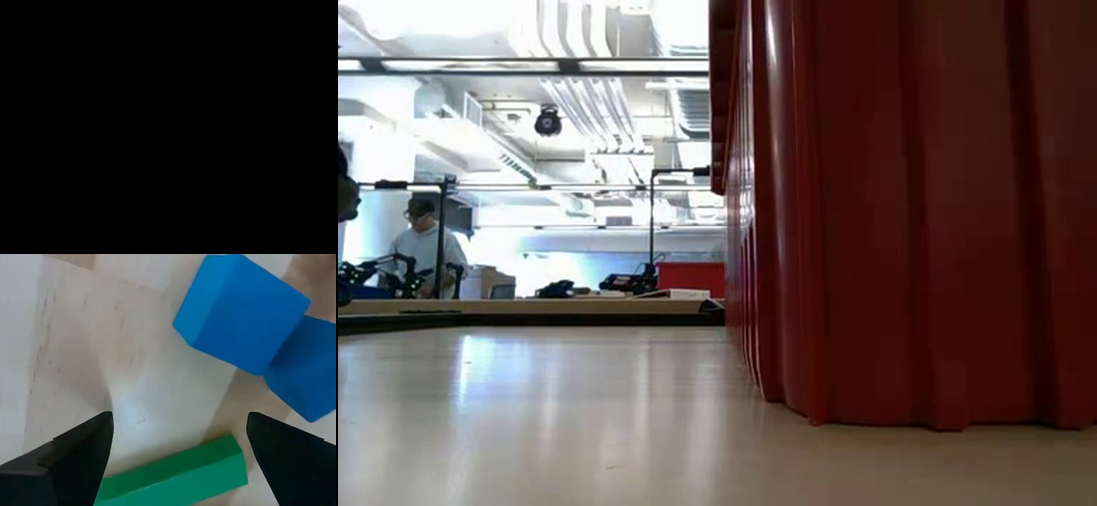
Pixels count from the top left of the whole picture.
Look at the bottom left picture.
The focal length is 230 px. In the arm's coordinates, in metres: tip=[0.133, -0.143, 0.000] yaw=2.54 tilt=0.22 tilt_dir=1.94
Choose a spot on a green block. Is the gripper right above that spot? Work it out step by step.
Green block: pixel (176, 474)
Going straight down, the gripper lands at: (175, 408)
Gap right in the picture ≈ -0.001 m
Gap up in the picture ≈ -0.035 m
Picture right, in the arm's axes = (cos(yaw), sin(yaw)) = (cos(2.54), sin(2.54)) = (-0.824, 0.566)
Picture up, in the arm's axes = (-sin(yaw), cos(yaw)) = (-0.566, -0.824)
Move = gap right × picture right + gap up × picture up = -0.001 × (-0.824, 0.566) + (-0.035) × (-0.566, -0.824) = (0.021, 0.028) m
Target = tip + move = (0.133, -0.143) + (0.021, 0.028) = (0.154, -0.115) m
Distance to move = √(0.021² + 0.028²) = 0.035 m
Lined up (within 0.02 m)? 0.035 ≥ 0.02, so no
